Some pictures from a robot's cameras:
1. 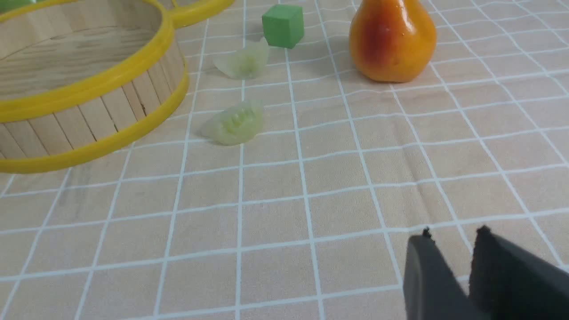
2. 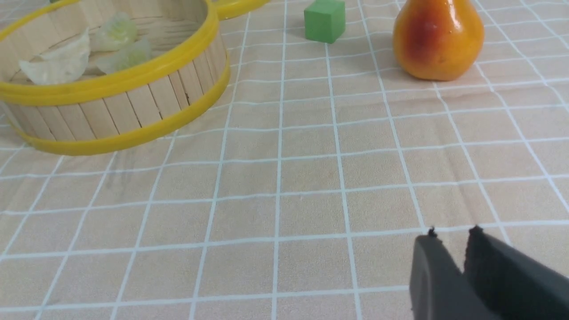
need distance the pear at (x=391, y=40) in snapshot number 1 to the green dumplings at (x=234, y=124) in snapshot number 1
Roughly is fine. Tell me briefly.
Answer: About 16 cm apart.
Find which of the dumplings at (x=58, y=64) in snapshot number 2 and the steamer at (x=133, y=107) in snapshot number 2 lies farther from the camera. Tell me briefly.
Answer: The dumplings is the more distant one.
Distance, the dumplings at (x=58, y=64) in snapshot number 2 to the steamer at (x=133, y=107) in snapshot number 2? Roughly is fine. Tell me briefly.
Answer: My estimate is 12 cm.
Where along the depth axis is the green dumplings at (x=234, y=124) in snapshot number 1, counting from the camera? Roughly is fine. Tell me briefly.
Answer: Close to 34 cm.
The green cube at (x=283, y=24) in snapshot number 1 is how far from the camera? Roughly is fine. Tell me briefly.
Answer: That's 45 cm.
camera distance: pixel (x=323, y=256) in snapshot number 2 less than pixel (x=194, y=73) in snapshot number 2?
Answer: yes
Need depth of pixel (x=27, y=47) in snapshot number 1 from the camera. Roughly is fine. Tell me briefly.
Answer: 46 cm from the camera.
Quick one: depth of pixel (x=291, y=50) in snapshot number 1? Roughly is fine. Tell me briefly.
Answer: 47 cm from the camera.
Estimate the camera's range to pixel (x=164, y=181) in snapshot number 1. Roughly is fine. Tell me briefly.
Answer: 33 cm.
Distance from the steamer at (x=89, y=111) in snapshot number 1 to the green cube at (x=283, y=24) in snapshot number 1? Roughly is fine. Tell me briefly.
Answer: I'd say 23 cm.
